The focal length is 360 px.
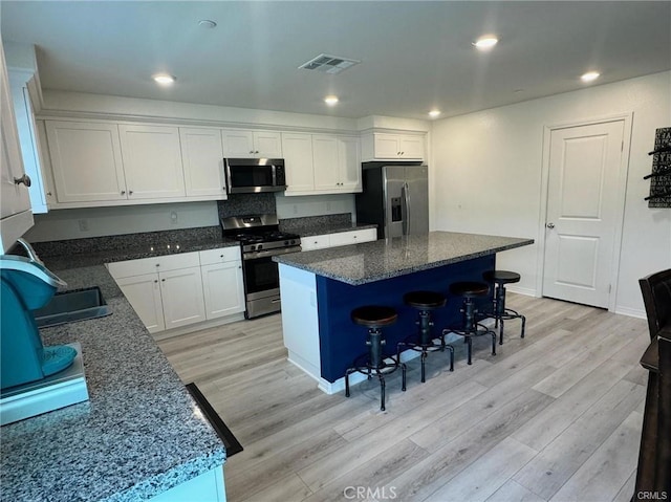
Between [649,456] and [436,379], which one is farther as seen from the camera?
[436,379]

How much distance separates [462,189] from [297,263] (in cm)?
354

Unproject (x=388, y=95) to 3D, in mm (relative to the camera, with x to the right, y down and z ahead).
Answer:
(553, -1622, 3807)

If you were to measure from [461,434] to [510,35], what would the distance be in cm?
251

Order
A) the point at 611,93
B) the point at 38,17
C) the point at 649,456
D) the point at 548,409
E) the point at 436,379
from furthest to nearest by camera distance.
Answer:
the point at 611,93 > the point at 436,379 > the point at 548,409 > the point at 38,17 > the point at 649,456

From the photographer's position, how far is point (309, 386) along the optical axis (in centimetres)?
273

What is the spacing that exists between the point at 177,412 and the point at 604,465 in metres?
2.12

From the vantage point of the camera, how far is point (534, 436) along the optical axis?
2.10 meters

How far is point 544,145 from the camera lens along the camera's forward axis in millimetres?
4250

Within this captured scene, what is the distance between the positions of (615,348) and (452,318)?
1.35m

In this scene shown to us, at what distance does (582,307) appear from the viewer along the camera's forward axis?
4.12 metres

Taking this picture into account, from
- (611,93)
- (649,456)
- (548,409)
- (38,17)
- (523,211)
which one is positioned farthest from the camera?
(523,211)

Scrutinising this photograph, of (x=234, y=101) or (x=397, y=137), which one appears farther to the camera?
(x=397, y=137)

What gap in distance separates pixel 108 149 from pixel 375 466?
3.51 metres

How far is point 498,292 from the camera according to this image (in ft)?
11.4

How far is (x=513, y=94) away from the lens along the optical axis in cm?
400

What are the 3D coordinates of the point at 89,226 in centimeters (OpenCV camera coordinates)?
(-251, -25, 371)

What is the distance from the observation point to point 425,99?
13.2ft

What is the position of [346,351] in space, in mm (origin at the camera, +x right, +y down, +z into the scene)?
(81, 737, 2666)

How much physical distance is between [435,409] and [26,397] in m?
2.17

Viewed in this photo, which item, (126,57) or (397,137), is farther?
(397,137)

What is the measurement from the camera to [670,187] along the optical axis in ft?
11.2

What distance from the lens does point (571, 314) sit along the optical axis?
12.9ft
